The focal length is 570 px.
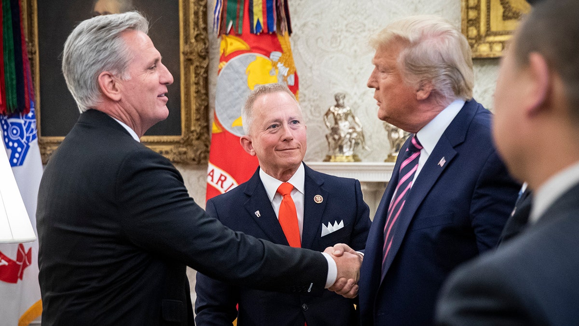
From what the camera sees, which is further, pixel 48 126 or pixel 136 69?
pixel 48 126

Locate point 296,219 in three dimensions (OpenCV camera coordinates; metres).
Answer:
(0.03, 0.24, 2.47)

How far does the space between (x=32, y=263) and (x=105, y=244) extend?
9.31 ft

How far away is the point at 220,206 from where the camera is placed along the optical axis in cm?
252

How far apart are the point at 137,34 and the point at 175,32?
298cm

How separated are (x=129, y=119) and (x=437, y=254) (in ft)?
3.99

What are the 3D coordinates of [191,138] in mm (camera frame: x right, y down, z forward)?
(-869, -213, 5078)

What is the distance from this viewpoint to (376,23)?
501 cm

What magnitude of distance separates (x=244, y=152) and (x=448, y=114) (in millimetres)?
2638

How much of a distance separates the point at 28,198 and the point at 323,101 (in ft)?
8.36

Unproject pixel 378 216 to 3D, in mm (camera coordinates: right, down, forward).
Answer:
(329, 199, 2135)

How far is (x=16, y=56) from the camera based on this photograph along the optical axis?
14.6 feet

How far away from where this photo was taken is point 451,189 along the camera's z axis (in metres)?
1.80

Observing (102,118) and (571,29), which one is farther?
(102,118)

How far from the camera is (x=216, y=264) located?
201cm

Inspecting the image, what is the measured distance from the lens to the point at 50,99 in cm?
515

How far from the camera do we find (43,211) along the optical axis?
2012mm

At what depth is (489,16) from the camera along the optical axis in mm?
4754

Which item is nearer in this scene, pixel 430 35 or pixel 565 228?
pixel 565 228

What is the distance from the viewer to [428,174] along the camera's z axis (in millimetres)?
1908

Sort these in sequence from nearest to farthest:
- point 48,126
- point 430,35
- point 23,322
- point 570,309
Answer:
1. point 570,309
2. point 430,35
3. point 23,322
4. point 48,126

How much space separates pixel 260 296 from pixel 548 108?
170cm

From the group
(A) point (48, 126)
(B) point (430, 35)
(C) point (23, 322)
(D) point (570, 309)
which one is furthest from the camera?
(A) point (48, 126)
